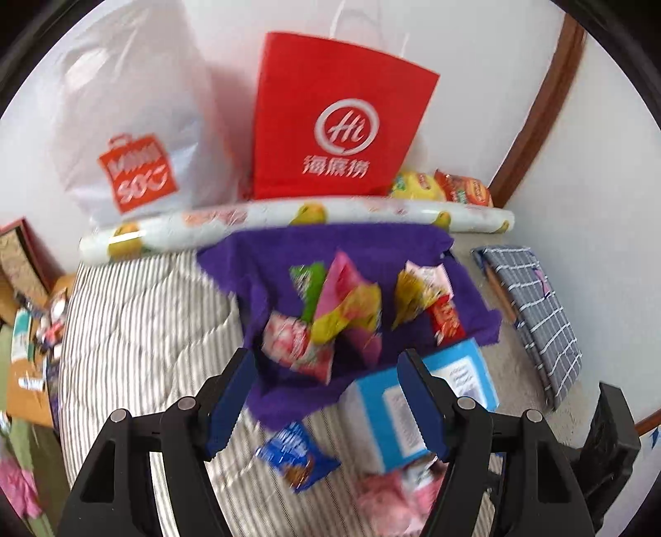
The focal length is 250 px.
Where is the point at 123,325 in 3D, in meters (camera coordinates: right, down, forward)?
(-0.238, 0.045, 0.227)

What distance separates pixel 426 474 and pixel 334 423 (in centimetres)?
10.6

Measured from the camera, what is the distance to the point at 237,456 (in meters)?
0.19

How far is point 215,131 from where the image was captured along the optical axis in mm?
238

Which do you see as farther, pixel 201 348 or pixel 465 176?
pixel 465 176

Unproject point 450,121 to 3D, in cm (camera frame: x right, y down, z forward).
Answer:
(27.5, -36.5, 42.2)

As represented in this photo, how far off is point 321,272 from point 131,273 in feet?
0.83

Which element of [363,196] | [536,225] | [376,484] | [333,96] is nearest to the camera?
[376,484]

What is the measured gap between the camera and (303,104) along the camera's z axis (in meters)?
0.24

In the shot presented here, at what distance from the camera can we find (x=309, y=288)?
254mm

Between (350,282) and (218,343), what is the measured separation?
15.2 centimetres

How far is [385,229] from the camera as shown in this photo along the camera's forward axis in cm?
36.7

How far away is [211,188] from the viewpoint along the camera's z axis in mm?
284

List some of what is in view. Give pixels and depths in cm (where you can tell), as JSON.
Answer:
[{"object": "purple cloth", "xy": [269, 264], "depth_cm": 31.2}, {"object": "white plastic bag", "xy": [124, 124]}, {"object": "red paper bag", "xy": [339, 116], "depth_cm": 26.3}, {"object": "folded grey checked cloth", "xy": [537, 310], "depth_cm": 36.6}, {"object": "blue packet", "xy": [298, 455], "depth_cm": 18.9}, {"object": "pear-printed roll", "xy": [289, 215], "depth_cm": 31.0}]

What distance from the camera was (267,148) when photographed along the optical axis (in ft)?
0.92

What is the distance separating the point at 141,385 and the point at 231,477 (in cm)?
13.1

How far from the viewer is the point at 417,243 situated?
384 mm

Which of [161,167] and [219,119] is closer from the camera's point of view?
[161,167]
